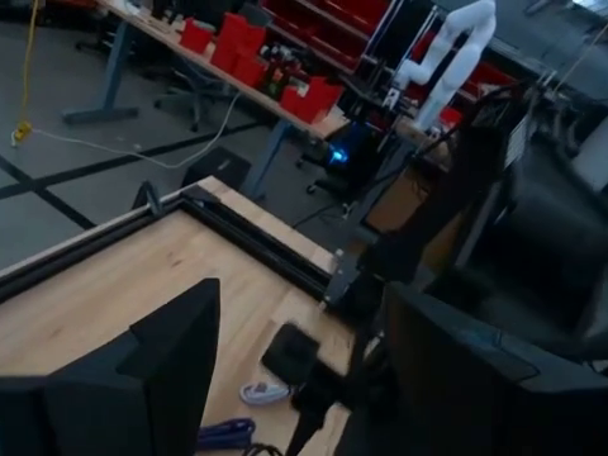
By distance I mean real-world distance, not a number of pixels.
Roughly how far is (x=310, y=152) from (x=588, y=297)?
373.0cm

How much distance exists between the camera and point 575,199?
0.899 feet

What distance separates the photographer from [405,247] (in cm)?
61.6

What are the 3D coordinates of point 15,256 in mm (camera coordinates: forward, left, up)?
(1489, 1113, -110)

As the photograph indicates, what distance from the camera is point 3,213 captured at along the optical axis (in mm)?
1624

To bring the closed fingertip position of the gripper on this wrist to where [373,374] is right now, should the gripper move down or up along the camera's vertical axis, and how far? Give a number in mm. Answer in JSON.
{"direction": "down", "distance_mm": 82}

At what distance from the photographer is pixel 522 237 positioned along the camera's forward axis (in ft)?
0.798

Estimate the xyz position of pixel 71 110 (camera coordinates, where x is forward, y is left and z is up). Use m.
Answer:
(2.505, 1.488, 0.751)

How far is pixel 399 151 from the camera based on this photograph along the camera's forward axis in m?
2.307

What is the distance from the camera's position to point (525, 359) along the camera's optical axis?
0.068 meters

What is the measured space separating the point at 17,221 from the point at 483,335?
1.995 m

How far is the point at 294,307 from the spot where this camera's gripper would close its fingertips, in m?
0.572

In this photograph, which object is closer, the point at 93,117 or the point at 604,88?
the point at 93,117

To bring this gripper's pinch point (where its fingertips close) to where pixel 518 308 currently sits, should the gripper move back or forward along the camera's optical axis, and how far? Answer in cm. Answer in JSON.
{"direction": "forward", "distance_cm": 12.9}

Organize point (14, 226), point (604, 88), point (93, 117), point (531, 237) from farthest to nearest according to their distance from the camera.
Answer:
1. point (604, 88)
2. point (93, 117)
3. point (14, 226)
4. point (531, 237)

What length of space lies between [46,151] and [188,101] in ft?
6.185

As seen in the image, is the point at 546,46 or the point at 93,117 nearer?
the point at 93,117

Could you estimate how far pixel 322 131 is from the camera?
2.146m

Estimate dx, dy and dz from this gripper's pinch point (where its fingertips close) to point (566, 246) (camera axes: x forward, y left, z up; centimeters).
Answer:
(13.2, -14.6, 1.0)

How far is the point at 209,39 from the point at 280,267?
190.4 centimetres

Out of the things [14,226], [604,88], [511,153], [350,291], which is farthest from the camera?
[604,88]

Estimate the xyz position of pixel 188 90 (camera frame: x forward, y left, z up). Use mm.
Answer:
(3853, 1113, 1316)

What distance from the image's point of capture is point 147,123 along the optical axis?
3.043 m

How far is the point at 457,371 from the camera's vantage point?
0.075 meters

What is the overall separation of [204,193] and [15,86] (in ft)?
8.308

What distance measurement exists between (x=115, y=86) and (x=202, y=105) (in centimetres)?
101.3

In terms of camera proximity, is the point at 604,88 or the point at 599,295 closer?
the point at 599,295
